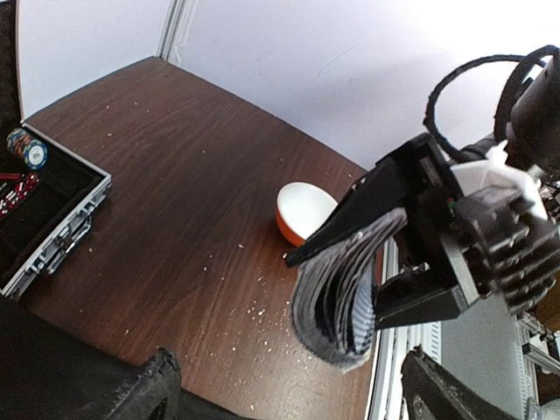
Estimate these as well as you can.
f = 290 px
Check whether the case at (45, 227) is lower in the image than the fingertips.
no
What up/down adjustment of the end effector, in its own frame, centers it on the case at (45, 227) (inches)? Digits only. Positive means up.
-1.1
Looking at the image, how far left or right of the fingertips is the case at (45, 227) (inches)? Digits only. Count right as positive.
-10.7
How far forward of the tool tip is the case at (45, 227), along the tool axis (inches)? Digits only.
6.1
